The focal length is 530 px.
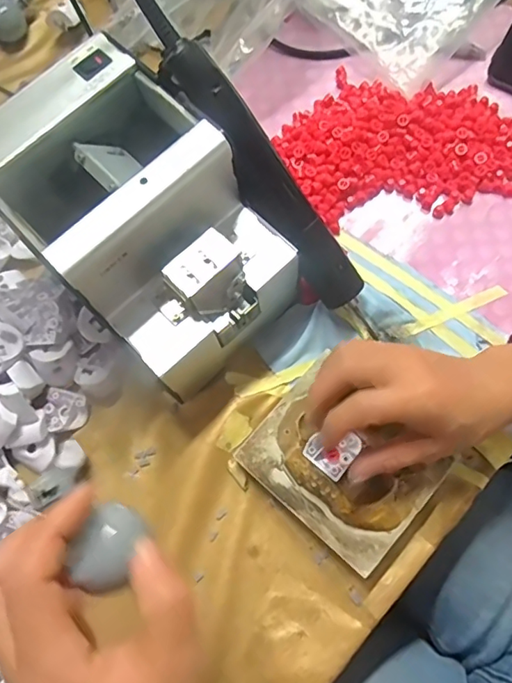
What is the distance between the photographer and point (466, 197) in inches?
17.31

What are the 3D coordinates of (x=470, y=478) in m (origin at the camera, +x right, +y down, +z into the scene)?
(0.150, 0.096, 0.369)

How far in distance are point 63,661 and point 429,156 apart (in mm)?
435

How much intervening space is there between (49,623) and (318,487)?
19.6 cm

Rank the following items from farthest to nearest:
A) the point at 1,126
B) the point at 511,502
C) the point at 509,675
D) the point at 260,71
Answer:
the point at 260,71 → the point at 511,502 → the point at 509,675 → the point at 1,126

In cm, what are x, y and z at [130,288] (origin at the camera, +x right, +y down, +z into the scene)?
(-8.1, -3.4, 34.0)

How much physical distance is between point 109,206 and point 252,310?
0.118 metres

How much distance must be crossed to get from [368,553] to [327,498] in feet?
0.140

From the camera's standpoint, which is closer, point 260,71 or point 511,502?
point 511,502

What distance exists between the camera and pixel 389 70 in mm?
494

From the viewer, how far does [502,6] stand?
52.3 cm

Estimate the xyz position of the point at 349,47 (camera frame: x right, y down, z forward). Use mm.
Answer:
(88, -276, 495)

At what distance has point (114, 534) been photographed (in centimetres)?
21.6

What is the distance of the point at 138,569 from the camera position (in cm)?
20.5

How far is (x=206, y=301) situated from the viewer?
335mm

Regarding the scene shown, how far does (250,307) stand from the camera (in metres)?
0.352

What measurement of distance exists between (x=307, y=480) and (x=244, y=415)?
0.070 metres

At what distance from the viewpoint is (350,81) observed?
50.7 cm

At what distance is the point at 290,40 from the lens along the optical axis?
541 mm

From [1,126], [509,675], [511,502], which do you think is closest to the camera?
[1,126]

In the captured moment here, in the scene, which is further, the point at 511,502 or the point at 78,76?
the point at 511,502
